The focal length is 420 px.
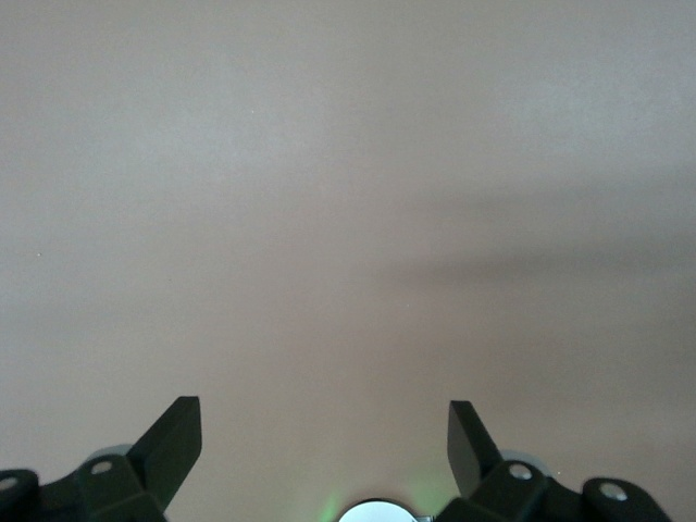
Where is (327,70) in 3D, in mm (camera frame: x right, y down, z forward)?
(-31, -256, 550)

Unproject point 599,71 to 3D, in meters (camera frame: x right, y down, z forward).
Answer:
(0.323, -0.253, 0.543)

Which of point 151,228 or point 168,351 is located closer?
point 151,228

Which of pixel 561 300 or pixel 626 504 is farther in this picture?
pixel 561 300

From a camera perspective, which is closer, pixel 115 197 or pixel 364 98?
pixel 364 98

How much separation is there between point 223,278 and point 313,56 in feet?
1.088

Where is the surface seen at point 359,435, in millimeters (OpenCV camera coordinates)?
(13, 272, 674)

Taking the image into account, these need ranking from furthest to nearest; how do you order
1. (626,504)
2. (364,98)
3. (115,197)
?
(115,197)
(364,98)
(626,504)

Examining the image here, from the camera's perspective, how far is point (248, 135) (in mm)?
571

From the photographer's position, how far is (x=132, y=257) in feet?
2.012

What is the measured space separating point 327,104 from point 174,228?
27.8cm

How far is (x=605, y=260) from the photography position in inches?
23.65

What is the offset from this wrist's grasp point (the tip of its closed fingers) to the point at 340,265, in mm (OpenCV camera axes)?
(-5, -62, 446)

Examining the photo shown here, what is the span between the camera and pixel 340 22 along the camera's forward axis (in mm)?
536

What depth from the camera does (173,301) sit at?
0.628 m

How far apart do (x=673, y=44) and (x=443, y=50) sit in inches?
11.51

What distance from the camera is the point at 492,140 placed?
566mm

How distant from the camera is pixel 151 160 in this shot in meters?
0.581

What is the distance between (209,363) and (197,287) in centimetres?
12.3

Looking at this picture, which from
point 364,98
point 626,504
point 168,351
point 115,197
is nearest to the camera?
point 626,504

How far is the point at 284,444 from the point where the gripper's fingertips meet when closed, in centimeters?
57.2

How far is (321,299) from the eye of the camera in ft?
2.042

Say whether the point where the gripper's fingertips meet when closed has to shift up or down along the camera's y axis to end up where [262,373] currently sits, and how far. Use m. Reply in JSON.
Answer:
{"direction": "down", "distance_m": 0.105}

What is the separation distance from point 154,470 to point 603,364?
0.688 m

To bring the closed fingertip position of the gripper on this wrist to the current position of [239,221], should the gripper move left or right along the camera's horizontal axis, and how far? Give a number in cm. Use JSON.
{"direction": "left", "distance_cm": 14.8}

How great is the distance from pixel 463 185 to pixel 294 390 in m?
0.400

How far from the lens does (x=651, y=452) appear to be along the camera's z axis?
671 mm
